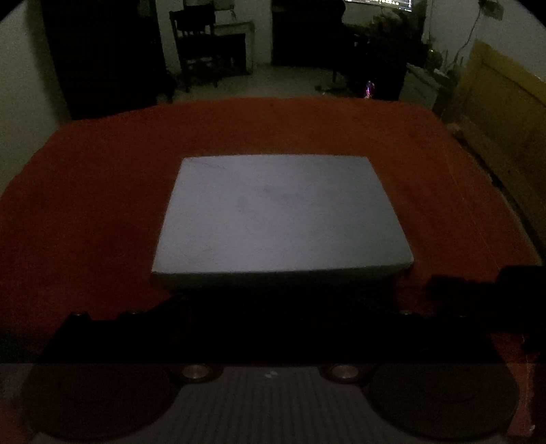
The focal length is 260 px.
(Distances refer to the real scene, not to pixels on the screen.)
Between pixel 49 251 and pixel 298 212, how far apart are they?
2.030 ft

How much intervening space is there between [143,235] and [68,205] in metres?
0.336

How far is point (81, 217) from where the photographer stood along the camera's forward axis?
554 millimetres

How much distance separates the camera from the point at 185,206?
1.193ft

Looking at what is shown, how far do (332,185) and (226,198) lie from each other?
0.543 feet

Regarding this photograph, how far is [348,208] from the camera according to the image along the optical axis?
362 mm

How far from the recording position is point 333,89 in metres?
2.012

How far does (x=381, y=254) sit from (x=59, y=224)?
0.763 meters

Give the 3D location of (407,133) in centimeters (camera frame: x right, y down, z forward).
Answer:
(51.6, -39.5, 79.3)

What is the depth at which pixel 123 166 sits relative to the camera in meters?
0.686

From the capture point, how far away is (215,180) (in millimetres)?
396

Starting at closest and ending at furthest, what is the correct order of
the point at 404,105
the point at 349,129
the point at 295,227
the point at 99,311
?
the point at 295,227 < the point at 99,311 < the point at 349,129 < the point at 404,105

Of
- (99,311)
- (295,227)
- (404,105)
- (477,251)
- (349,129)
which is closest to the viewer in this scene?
(295,227)

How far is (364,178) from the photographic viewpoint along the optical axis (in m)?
0.402

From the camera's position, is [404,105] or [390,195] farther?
[404,105]

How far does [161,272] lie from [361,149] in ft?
2.173

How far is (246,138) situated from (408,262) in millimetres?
604

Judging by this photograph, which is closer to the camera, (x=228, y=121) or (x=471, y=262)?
(x=471, y=262)

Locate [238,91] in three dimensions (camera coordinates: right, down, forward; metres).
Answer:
(-0.294, -1.441, 2.203)

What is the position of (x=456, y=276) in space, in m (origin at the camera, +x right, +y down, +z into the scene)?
(0.407, 0.080, 0.447)

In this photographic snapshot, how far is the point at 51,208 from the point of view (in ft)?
1.895

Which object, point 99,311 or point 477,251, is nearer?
point 99,311

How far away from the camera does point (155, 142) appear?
0.754 m
